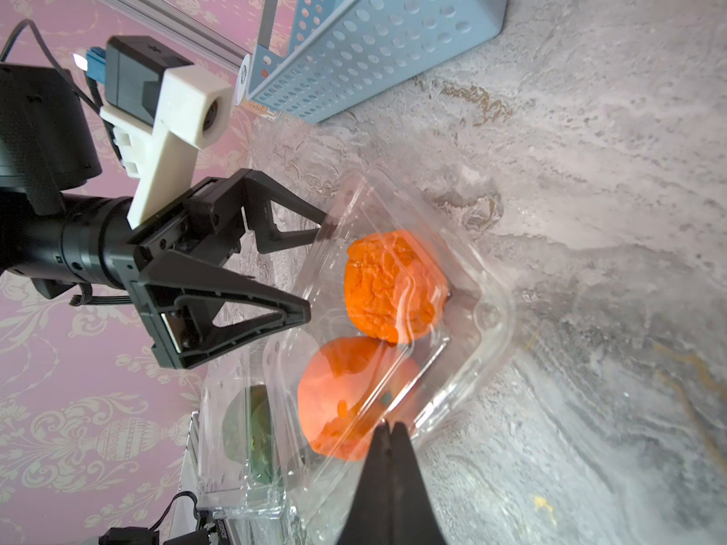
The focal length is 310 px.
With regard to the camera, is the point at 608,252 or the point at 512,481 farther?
the point at 512,481

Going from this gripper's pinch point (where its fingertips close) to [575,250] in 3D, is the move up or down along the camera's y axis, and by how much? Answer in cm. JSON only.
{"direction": "up", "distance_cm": 5.9}

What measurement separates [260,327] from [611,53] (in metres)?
0.228

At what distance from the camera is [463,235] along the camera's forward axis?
0.631 ft

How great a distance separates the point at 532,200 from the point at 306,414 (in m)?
0.176

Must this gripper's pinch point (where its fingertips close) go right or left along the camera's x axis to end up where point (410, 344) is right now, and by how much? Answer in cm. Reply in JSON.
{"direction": "right", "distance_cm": 2.2}

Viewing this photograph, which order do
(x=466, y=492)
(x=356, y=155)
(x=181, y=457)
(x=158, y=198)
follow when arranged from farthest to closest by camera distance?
(x=181, y=457) > (x=356, y=155) > (x=158, y=198) > (x=466, y=492)

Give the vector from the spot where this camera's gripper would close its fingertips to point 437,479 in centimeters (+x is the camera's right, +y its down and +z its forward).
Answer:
(3.8, 6.8, 8.9)

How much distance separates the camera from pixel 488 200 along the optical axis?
181 millimetres

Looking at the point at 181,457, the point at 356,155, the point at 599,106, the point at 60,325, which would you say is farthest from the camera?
the point at 181,457

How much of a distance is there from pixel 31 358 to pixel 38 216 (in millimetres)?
520

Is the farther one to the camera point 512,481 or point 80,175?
point 80,175

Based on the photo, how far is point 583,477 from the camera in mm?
126

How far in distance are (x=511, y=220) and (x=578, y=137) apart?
1.89 inches

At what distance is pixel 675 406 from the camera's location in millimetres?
106

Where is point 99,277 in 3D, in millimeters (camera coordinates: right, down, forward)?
(-167, 3, 207)

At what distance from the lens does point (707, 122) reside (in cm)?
10.8

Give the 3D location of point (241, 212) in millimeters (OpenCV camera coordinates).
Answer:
(-104, -48, 270)

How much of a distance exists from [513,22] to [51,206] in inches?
12.30

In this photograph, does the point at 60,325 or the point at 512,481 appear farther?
the point at 60,325

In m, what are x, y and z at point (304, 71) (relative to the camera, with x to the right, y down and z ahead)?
(-0.051, -0.165, 0.271)

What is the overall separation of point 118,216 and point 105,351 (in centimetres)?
54.9

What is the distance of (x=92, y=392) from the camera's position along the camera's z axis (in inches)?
24.09

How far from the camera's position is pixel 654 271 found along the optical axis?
0.379 ft

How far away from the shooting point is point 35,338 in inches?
22.09

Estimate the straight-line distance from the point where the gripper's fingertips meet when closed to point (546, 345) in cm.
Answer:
9.7

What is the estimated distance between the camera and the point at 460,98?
0.209 metres
